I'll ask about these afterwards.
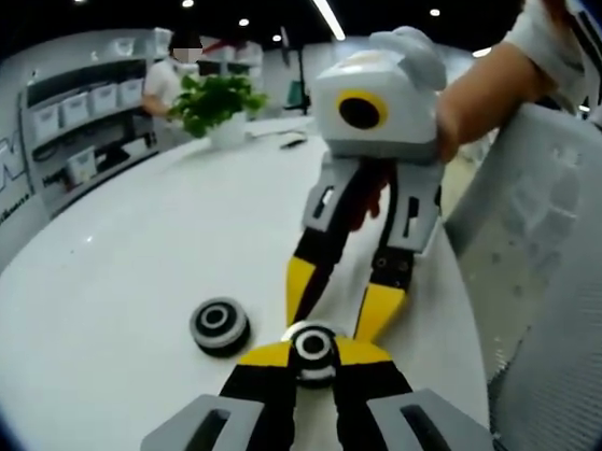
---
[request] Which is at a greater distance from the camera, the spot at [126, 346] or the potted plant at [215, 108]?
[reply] the potted plant at [215, 108]
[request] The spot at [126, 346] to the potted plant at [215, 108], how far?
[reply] ~73.8 centimetres
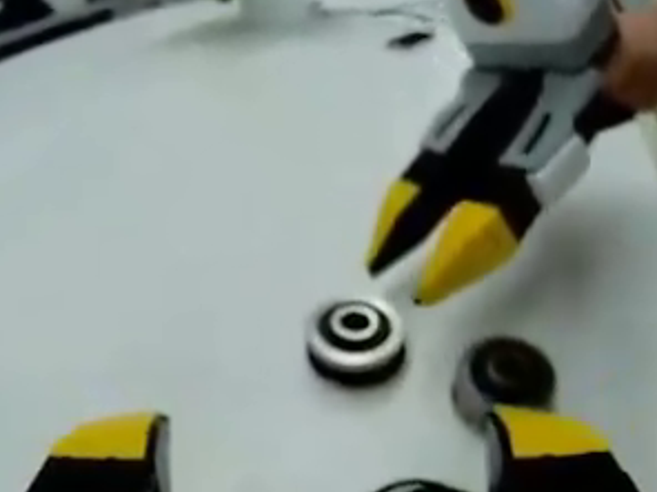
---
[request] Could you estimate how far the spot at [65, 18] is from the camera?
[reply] ~191.1 centimetres
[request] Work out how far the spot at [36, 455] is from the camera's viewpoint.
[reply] ~15.4 centimetres
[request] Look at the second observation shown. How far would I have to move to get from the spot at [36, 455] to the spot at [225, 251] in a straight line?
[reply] ~15.4 centimetres
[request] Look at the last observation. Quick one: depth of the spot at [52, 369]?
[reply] ~19.2 centimetres
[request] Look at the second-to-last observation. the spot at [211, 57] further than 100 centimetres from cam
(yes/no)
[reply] yes
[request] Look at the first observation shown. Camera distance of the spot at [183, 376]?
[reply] ~11.4 centimetres
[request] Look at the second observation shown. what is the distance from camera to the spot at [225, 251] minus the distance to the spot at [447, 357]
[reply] ~6.5 centimetres
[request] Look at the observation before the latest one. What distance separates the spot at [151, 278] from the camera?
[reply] ~20.4 centimetres
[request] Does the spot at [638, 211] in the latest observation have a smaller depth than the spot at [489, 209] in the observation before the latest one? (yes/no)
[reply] no
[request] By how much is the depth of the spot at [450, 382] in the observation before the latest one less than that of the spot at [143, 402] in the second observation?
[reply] 8.8 centimetres
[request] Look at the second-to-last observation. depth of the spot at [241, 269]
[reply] ~20.8 centimetres
